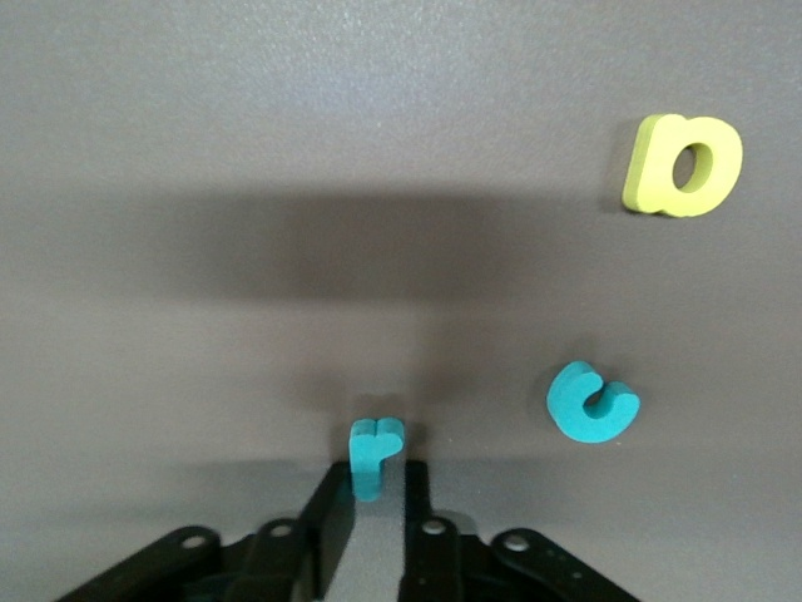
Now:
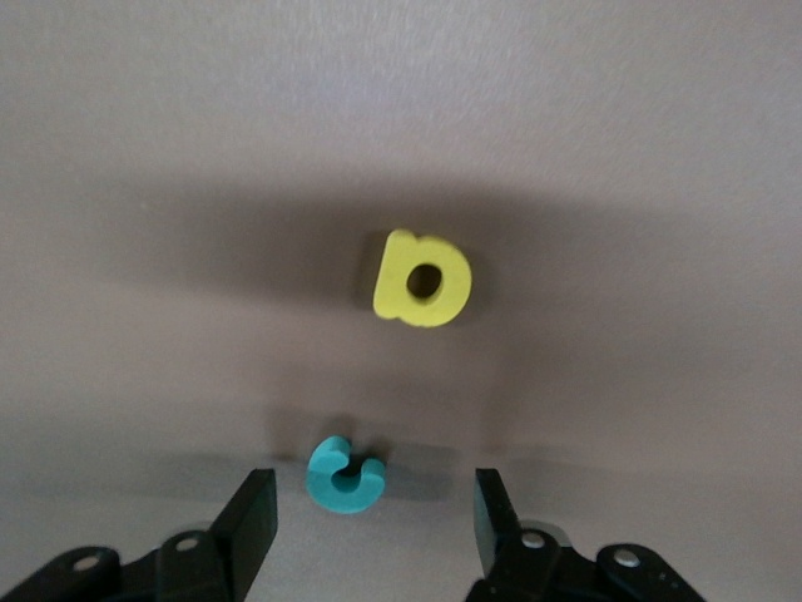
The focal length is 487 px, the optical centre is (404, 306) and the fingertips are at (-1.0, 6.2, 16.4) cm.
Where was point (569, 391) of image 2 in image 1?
out of view
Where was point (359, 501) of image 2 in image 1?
[613, 425]
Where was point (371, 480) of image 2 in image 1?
[625, 400]
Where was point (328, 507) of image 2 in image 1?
[579, 437]
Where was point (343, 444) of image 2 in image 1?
[589, 367]
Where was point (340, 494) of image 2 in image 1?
[592, 420]
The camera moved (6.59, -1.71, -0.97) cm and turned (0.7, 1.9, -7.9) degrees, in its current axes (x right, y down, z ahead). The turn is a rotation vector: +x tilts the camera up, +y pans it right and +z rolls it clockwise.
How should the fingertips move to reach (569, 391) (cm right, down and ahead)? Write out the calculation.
In image 1: out of view, so can't triangulate
Depth by eye ≈ 15.2 cm
Right of the camera = (x - centre x) × depth / focal length = (569 - 404) × 15.2 / 487 = 5.1 cm
Down from the camera = (y - centre y) × depth / focal length = (391 - 306) × 15.2 / 487 = 2.7 cm
Offset = (right, down, depth) - fingertips = (5.1, 2.7, 15.2) - (-1.0, 6.2, 16.4) = (6.1, -3.5, -1.2) cm
Between the fingers? no
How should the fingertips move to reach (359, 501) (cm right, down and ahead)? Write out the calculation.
In image 1: (613, 425)
Lens distortion: small
With the camera's turn undone = (613, 425) rotated by (-0.7, -1.9, 7.9) degrees = (576, 456)
Shift in x = 576 - 359 = 217 px
Pixels from centre = 576 - 404 = 172 px
Depth = (focal length × move right - pixels from centre × move ahead) / shift = (487 × 6.59 - 172 × (-0.97)) / 217 = (3209.33 - (-166.84)) / 217 = 3376.17 / 217 = 15.6 cm
Right of the camera = (x - centre x) × depth / focal length = (359 - 404) × 15.6 / 487 = -1.4 cm
Down from the camera = (y - centre y) × depth / focal length = (501 - 306) × 15.6 / 487 = 6.2 cm
Offset = (right, down, depth) - fingertips = (-1.4, 6.2, 15.6) - (-1.0, 6.2, 16.4) = (-0.4, 0.0, -0.8) cm
Between the fingers? yes
